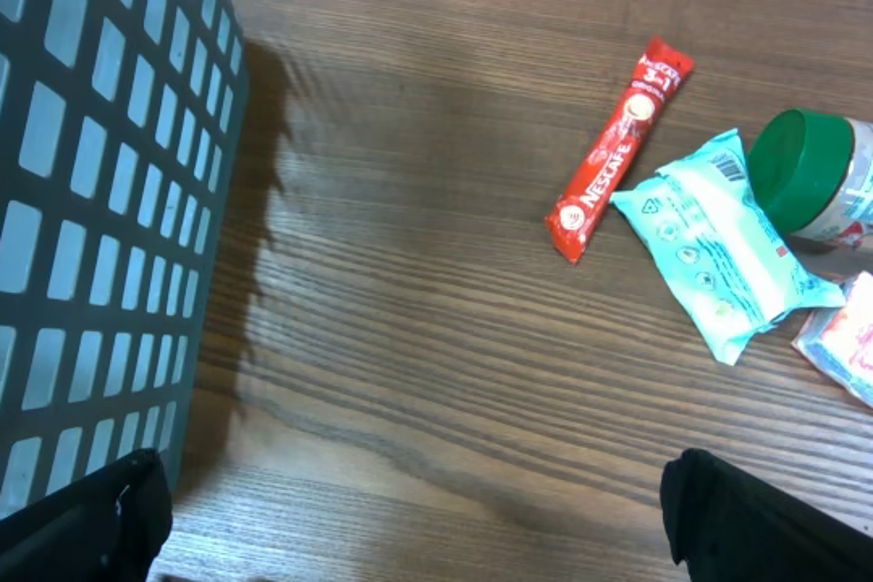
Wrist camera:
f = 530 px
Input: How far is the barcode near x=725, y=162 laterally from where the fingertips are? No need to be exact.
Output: 7 inches right.
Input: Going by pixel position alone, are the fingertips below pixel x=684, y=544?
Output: No.
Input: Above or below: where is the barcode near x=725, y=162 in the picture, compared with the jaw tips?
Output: Above.
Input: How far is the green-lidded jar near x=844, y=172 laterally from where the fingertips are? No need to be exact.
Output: 9 inches right.
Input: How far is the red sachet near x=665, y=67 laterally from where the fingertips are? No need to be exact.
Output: 6 inches right.
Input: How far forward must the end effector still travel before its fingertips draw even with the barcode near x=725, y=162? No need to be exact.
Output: 9 inches.
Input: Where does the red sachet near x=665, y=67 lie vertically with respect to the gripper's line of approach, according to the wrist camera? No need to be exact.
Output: 2 inches up.
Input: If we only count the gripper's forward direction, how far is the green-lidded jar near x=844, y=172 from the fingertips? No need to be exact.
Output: 8 inches.
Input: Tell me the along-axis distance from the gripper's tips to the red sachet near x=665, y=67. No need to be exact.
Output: 12 inches.
